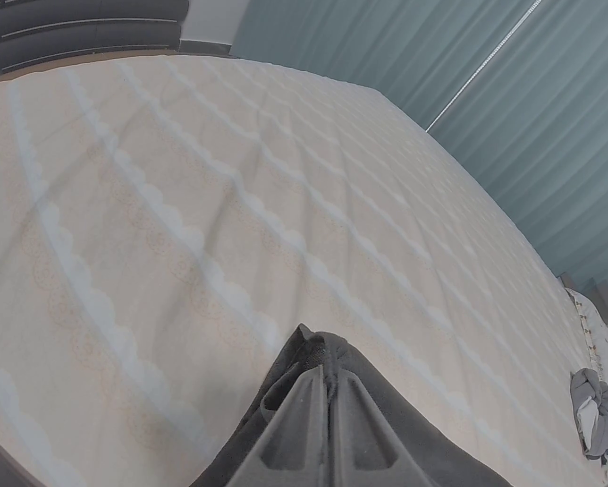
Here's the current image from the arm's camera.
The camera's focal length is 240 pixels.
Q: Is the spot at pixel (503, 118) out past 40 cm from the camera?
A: Yes
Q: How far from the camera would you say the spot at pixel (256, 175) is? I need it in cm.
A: 25.7 cm
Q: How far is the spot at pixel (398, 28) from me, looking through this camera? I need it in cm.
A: 107.7 cm
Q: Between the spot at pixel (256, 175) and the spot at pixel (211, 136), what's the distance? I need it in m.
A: 0.078 m
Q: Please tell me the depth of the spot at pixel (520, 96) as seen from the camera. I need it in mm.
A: 874 mm
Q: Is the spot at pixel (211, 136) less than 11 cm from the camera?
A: No
